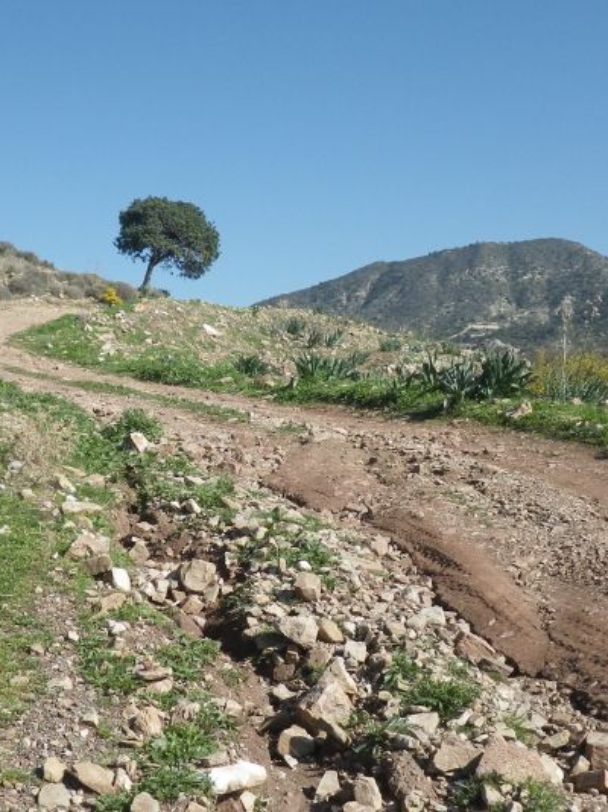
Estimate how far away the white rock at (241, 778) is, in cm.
360.0
